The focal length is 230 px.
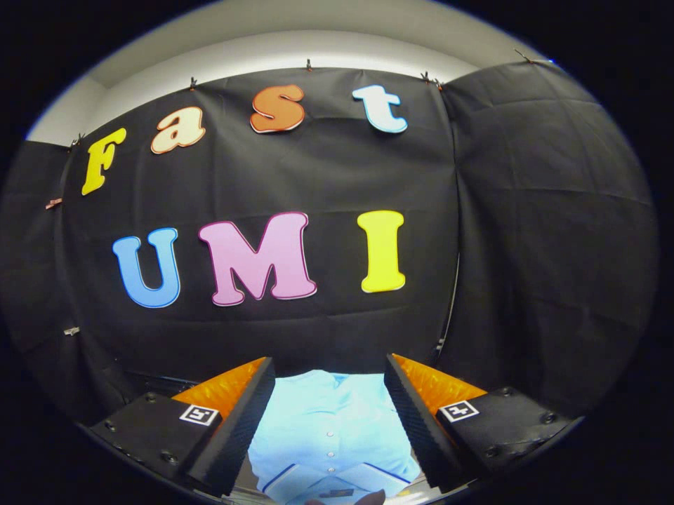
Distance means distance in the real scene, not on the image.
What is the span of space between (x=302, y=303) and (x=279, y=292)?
0.087 meters

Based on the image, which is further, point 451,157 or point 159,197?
point 451,157

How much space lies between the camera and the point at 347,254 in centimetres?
73.0

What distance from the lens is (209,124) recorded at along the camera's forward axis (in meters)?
0.606

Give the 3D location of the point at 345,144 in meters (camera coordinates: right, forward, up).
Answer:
(0.030, 0.703, 0.420)

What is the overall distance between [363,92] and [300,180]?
0.517 metres

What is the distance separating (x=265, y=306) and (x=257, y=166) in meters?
0.519

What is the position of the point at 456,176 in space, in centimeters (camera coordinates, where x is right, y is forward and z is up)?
(48.1, 79.7, 35.7)

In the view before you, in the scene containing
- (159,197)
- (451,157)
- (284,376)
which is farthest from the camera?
(451,157)

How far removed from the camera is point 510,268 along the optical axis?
59.6 centimetres

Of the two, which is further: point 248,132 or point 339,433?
point 248,132

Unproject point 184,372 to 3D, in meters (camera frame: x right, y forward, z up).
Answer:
(-0.611, 0.647, -0.543)

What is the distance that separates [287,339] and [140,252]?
25.41 inches

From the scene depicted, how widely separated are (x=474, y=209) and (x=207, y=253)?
3.126 ft

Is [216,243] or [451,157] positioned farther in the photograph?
[451,157]

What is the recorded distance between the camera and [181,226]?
0.629m

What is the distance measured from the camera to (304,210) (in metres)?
0.699

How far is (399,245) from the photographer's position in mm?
761

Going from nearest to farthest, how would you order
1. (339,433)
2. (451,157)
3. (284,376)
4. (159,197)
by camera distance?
(339,433)
(159,197)
(284,376)
(451,157)

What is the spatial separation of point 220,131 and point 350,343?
0.976 metres

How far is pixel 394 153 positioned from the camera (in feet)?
2.416

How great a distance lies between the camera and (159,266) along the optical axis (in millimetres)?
618

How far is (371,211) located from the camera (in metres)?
0.734
